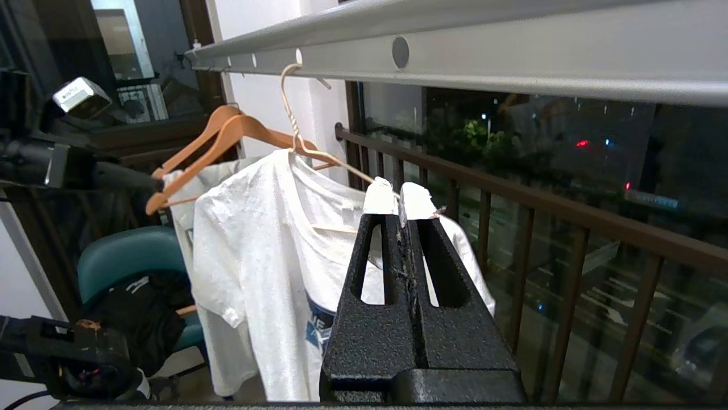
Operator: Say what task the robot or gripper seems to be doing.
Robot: It seems to be handling a white shirt on a hanger, either hanging it up or taking it down.
Operator: What's the camera depth reading for pixel column 50, row 379?
Robot: 477 mm
Operator: I want the one farther from the camera, pixel column 89, row 384 or pixel column 153, row 254.
Robot: pixel column 153, row 254
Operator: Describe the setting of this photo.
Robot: A balcony with a railing, at night.
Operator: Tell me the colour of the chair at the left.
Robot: The chair is teal.
Operator: Which object has the greater depth, pixel column 20, row 370 or pixel column 137, row 257?
Robot: pixel column 137, row 257
